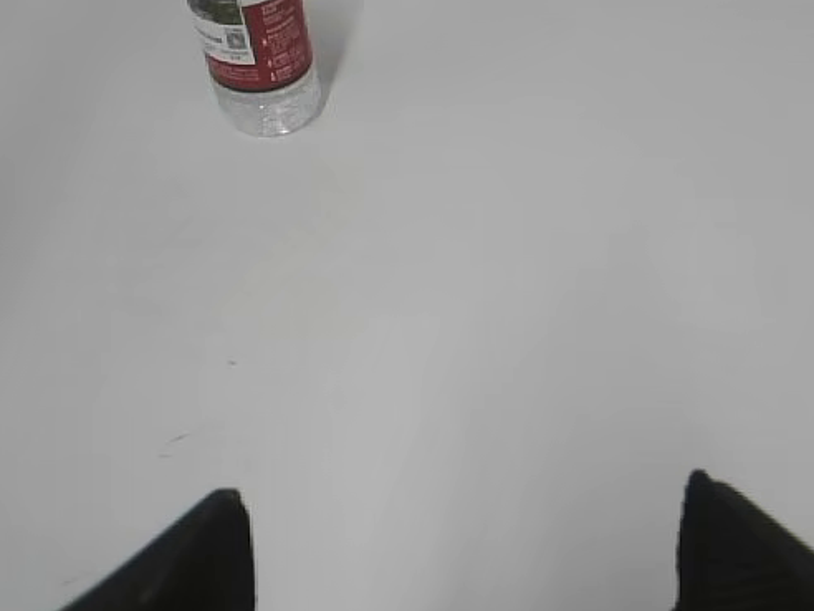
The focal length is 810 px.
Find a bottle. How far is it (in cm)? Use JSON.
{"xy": [255, 38], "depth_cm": 44.9}
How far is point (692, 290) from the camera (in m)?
0.431
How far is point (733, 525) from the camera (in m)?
0.103
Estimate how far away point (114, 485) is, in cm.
36.3
